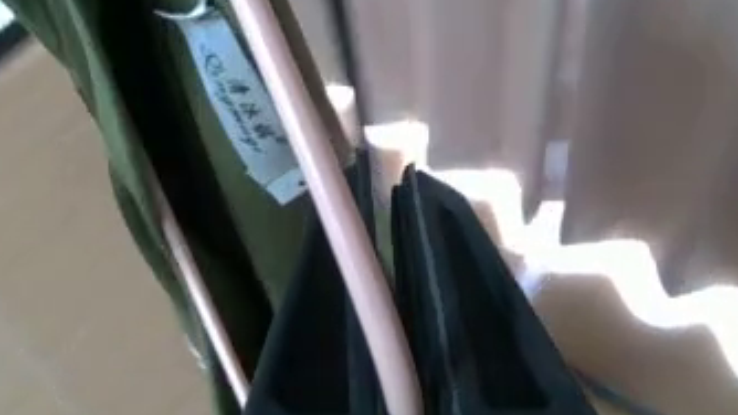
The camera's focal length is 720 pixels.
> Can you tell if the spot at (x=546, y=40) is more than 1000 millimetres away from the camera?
No
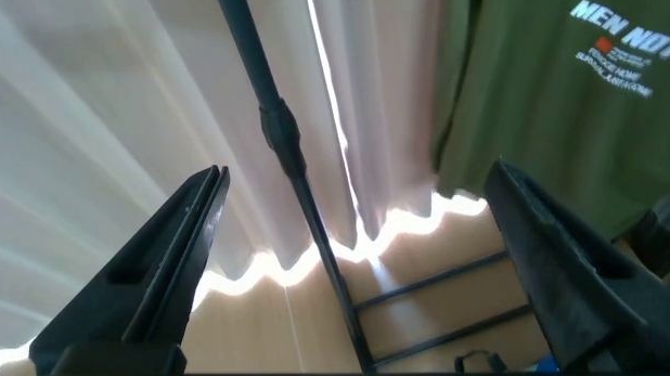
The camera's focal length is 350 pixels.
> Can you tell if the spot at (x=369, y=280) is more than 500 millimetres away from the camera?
Yes
